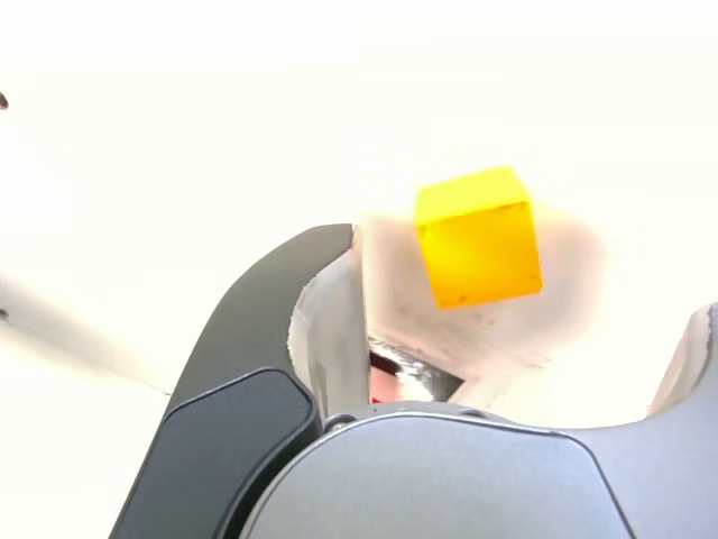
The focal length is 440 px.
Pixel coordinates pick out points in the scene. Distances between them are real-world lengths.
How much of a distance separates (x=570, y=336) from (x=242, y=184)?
0.164m

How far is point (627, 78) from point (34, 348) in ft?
1.141

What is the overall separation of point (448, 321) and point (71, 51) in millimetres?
203

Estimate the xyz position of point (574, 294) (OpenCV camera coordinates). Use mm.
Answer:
(95, 11, 189)

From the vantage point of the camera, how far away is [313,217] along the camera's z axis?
197 mm

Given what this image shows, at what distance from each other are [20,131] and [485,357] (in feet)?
0.814

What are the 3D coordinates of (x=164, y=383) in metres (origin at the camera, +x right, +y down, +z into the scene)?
(-0.120, 0.071, 0.272)

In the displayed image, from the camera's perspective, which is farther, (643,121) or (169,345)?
(169,345)

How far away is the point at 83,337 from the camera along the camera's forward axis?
0.267 m

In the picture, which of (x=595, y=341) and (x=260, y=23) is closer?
(x=260, y=23)

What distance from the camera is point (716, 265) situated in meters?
0.171

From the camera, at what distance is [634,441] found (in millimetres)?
56

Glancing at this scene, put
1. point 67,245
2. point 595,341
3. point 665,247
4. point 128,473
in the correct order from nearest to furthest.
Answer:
1. point 665,247
2. point 595,341
3. point 67,245
4. point 128,473

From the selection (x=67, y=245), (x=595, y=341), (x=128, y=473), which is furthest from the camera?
(x=128, y=473)

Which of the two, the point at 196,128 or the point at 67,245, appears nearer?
the point at 196,128

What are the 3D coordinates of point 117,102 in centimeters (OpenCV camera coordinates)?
(-10.4, -7.3, 18.9)

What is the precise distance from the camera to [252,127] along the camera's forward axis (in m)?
0.182

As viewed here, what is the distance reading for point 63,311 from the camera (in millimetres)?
259

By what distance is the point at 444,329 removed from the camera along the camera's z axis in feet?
0.694

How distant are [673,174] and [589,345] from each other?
3.18 inches

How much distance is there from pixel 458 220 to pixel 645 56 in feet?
0.268

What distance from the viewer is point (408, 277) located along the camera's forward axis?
202 mm

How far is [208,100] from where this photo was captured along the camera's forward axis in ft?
0.593
